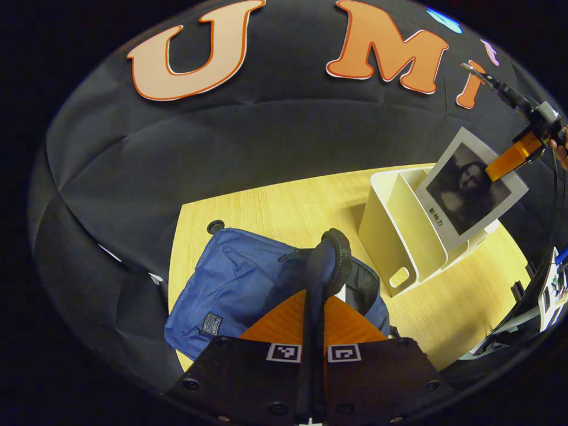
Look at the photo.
Between the surface at (265, 173) and the surface at (355, 331), which is at greater depth?
The surface at (265, 173).
Of the surface at (184, 203) and the surface at (399, 209), which sits deeper in the scene?
The surface at (184, 203).
If I'm looking through this camera, how far away is the surface at (183, 270)? Measure in centimeters. Round it.
About 44 cm.
Estimate the real-world distance between the surface at (428, 119) and the surface at (355, 331). Measure in centimeters. Round it.
About 72 cm.
